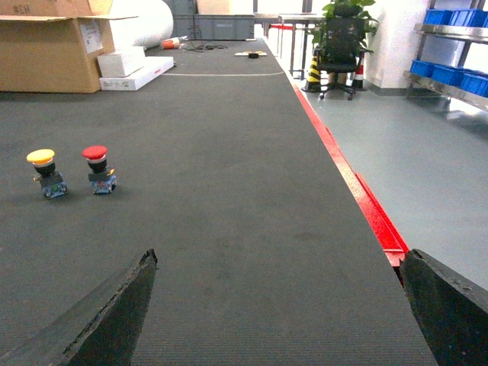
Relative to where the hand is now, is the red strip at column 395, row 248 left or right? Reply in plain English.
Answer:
Aligning the TCP with the red strip at column 395, row 248 requires a shift to the right.
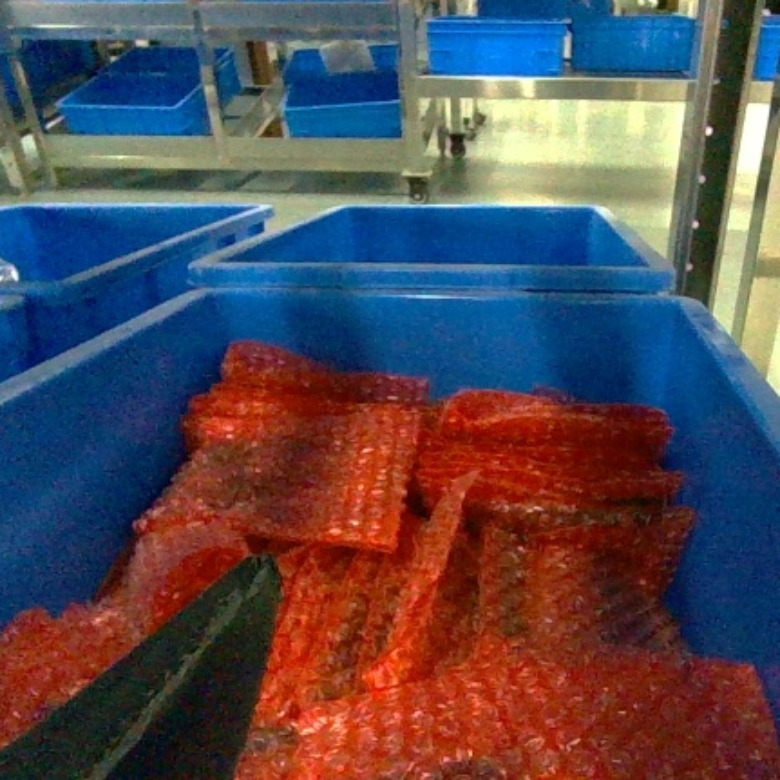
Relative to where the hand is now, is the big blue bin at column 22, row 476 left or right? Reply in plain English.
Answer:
Aligning the TCP with the big blue bin at column 22, row 476 requires a shift to the left.
